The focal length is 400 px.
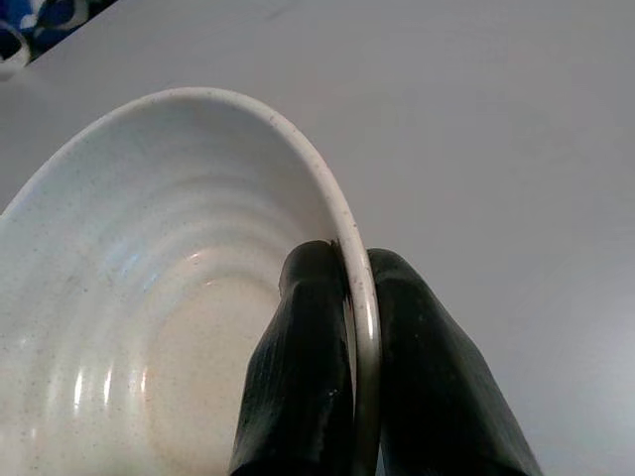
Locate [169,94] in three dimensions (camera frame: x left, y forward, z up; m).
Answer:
(0.046, 0.122, 0.042)

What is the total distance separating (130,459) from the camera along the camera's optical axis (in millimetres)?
141

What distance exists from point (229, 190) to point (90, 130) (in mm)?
52

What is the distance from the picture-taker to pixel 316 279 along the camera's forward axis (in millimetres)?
74

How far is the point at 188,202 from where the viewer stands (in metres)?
0.152

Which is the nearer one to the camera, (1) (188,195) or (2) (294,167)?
(2) (294,167)

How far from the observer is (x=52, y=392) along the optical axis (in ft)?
0.498

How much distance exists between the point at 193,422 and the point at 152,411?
21 millimetres

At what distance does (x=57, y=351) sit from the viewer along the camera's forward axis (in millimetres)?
155

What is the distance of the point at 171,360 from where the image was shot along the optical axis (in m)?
0.152

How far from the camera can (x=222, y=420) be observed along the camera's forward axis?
13.4 cm

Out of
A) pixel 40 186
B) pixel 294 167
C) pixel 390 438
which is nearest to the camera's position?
pixel 390 438

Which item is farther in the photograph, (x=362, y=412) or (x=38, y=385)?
(x=38, y=385)

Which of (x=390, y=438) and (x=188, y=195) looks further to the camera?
(x=188, y=195)

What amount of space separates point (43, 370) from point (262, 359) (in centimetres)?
13.5

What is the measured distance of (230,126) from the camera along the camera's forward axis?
0.117 meters

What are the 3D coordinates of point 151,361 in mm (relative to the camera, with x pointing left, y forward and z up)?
(66, 156, -51)

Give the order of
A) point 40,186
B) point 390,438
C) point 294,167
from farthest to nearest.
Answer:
point 40,186 > point 294,167 > point 390,438

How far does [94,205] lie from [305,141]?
105mm

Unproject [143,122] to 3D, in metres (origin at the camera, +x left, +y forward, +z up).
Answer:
(0.059, 0.134, 0.037)

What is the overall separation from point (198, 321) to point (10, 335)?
70 millimetres

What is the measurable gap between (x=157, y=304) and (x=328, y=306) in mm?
114

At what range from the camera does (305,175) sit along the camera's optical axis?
9.1 centimetres
